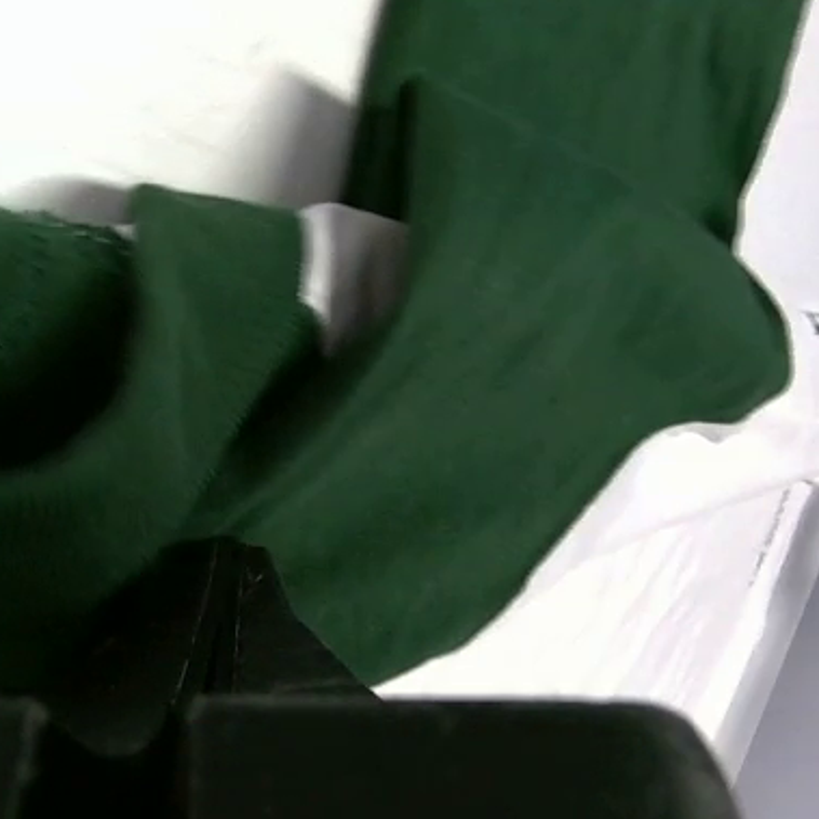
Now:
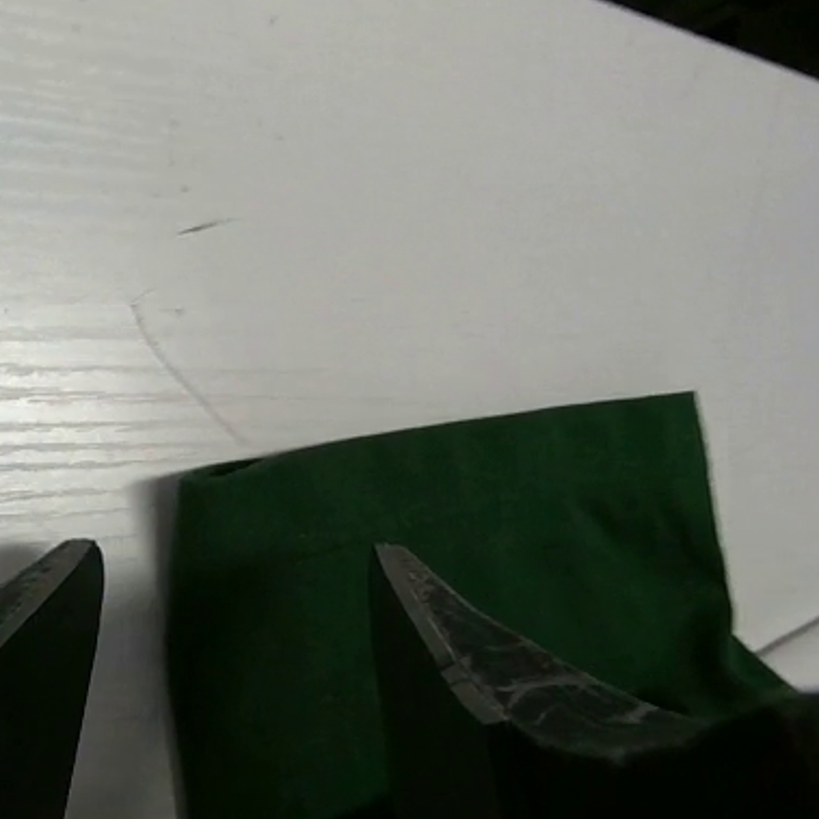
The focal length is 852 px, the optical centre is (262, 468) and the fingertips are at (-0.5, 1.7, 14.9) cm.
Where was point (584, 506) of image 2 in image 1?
[710, 18]
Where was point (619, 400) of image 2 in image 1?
out of view
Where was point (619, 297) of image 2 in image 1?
out of view
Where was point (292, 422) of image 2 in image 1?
out of view
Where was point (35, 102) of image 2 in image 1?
out of view
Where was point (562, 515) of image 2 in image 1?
[696, 10]
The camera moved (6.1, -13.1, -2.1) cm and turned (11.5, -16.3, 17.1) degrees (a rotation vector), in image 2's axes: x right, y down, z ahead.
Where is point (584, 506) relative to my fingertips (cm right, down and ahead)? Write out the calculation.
Match in image 1: (710, 18)
Lens distortion: small
Without the rotation = (710, 18) rotated by (-11.5, 16.3, -17.1) degrees = (852, 5)
Shift in y = 5 - 506 = -501 px
Pixels from centre = 5 - 468 = -463 px
Depth = (focal length * move down - pixels from centre * move ahead) / shift = (852 * (-13.1) - (-463) * (-2.1)) / (-501) = (-11161.2 - 972.3) / (-501) = -12133.5 / (-501) = 24.2 cm
Right of the camera = (x - centre x) * depth / focal length = (584 - 262) * 24.2 / 852 = 9.1 cm
Down from the camera = (y - centre y) * depth / focal length = (506 - 468) * 24.2 / 852 = 1.1 cm
From the fingertips = (right, down, depth) - fingertips = (9.1, 1.1, 24.2) - (-0.5, 1.7, 14.9) = (9.6, -0.6, 9.3) cm
Between the fingers? no
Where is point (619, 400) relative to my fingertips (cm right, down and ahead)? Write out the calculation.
Match in image 1: out of view, so can't triangulate
Depth by eye ≈ 24.4 cm
Right of the camera = (x - centre x) * depth / focal length = (619 - 262) * 24.4 / 852 = 10.2 cm
Down from the camera = (y - centre y) * depth / focal length = (400 - 468) * 24.4 / 852 = -1.9 cm
From the fingertips = (right, down, depth) - fingertips = (10.2, -1.9, 24.4) - (-0.5, 1.7, 14.9) = (10.7, -3.6, 9.5) cm
Between the fingers? no
